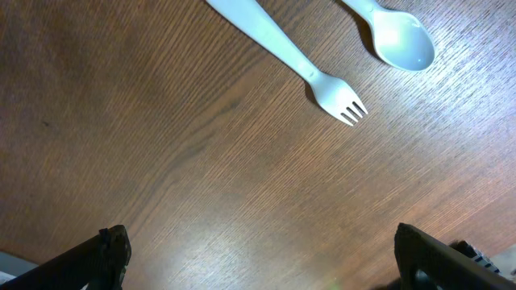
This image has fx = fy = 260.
Operator: Someone directly in front of the camera, looking back at it, wants to face the spoon at column 401, row 39. Should they turn left or right?
Robot: left
Operator: After a left-right flip of the image, is the fork at column 244, row 13 to the left or right of the spoon at column 401, row 39?
Robot: right
